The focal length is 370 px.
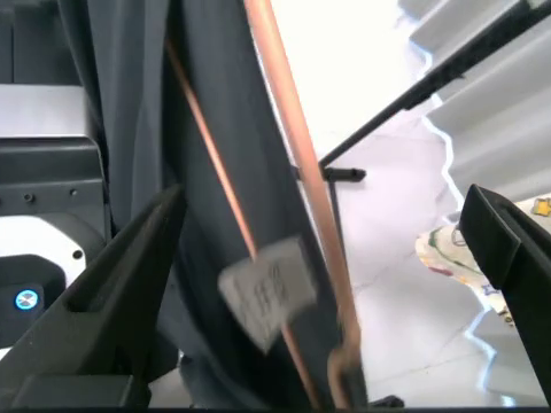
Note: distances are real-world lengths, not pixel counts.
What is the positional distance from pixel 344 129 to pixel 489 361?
96.7 cm

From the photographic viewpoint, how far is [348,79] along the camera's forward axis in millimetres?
1345

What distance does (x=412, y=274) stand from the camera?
123.0cm

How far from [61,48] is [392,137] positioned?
1.197 m

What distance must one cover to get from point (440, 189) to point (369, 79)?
50.1 cm

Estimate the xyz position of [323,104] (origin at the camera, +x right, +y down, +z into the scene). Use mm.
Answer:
(168, -352, 1274)

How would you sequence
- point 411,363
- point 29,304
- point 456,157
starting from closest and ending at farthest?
point 29,304, point 411,363, point 456,157

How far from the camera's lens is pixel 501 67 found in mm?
1209

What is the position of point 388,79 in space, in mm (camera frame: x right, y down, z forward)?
(445, -497, 1417)

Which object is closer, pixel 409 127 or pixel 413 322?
pixel 413 322

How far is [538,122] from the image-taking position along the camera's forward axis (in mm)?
1100

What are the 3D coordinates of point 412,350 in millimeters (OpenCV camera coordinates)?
(443, 464, 1155)

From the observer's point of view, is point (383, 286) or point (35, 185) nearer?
point (35, 185)

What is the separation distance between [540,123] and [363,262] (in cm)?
70.6

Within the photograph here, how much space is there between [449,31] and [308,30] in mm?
576

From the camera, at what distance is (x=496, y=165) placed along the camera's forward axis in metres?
1.238

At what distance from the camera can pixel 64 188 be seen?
1.122ft

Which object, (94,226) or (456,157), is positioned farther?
(456,157)

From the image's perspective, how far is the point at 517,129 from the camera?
1.170 meters

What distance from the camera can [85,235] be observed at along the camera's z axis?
13.00 inches

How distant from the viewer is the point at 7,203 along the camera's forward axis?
1.073ft

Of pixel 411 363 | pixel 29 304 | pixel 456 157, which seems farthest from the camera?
pixel 456 157

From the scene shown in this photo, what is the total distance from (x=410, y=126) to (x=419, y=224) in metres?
0.390
